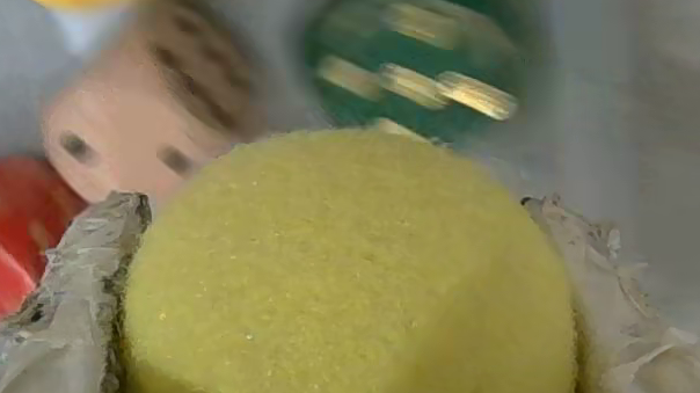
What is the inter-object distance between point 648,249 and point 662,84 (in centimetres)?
6.0

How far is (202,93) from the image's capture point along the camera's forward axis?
21.8 centimetres

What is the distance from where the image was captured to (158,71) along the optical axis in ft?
0.682

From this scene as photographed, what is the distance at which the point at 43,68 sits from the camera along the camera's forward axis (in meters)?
0.264

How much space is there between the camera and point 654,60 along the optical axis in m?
0.234

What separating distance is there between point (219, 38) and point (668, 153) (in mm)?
146

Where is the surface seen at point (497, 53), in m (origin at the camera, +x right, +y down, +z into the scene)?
(0.034, -0.033, 0.187)

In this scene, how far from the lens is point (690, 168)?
249 mm

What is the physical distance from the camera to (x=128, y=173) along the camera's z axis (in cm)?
21.7

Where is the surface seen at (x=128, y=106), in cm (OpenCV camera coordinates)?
(-6.3, -2.5, 20.8)

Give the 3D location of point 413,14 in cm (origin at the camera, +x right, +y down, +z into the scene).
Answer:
(1.4, -4.4, 18.9)

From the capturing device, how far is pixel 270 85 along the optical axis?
0.253 metres

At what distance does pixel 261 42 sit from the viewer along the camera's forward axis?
0.247 metres

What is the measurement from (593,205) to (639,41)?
0.185 ft

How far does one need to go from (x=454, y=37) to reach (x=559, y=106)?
7.1cm

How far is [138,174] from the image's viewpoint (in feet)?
0.710
